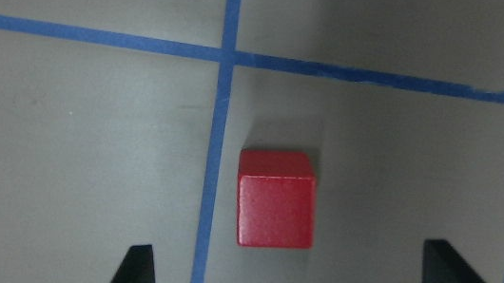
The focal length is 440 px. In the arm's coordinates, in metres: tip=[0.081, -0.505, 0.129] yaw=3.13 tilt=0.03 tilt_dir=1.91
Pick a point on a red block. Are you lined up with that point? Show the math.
Red block: at (277, 180)
Spot straight below the gripper: (267, 146)
Gap right in the image ~ 0.004 m
Gap up in the image ~ -0.008 m
Image right, in the arm's axes = (cos(yaw), sin(yaw)) = (cos(3.13), sin(3.13)) = (-1.000, 0.012)
Image up, in the arm's axes = (-sin(yaw), cos(yaw)) = (-0.012, -1.000)
Move = gap right * image right + gap up * image up = 0.004 * (-1.000, 0.012) + (-0.008) * (-0.012, -1.000) = (-0.004, 0.008) m
Target = tip + move = (0.081, -0.505) + (-0.004, 0.008) = (0.077, -0.497) m
Distance to move = sqrt((-0.004)**2 + 0.008**2) = 0.009 m
Lined up (within 0.02 m)? 0.009 < 0.02, so yes
